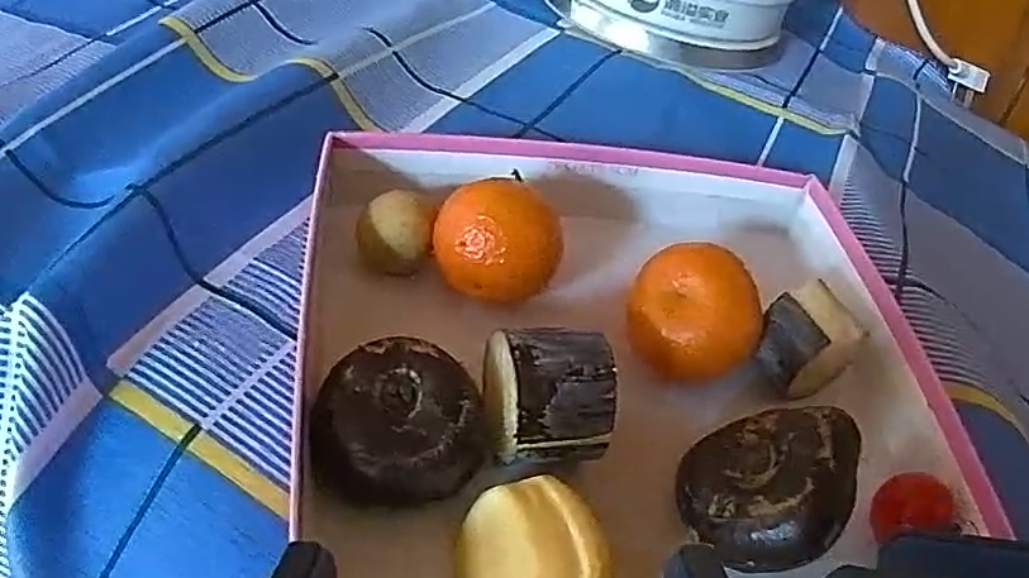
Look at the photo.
Sliding the red tomato at 914,498 straight sideways in the image until it meets the dark round fruit at 392,430, which direction would it travel: left or right?

left

To push the dark round fruit at 392,430 away from the red tomato at 914,498, should I put my hand on the right or left side of the dark round fruit at 392,430, as seen from the camera?

right

